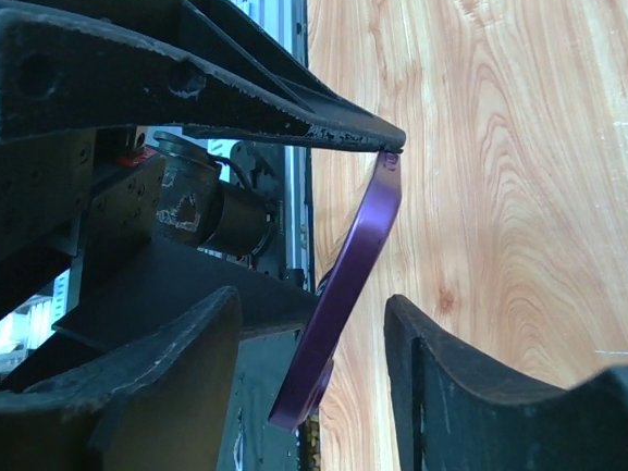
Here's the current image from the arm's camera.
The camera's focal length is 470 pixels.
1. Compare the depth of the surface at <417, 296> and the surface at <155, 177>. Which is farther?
I'd go with the surface at <417, 296>.
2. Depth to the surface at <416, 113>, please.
Somewhere near 36.6 centimetres.
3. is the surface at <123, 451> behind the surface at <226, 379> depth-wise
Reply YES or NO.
NO
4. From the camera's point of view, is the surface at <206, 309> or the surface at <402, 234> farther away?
The surface at <402, 234>, it's more distant.
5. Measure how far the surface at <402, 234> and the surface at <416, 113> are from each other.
I get 9.7 centimetres.
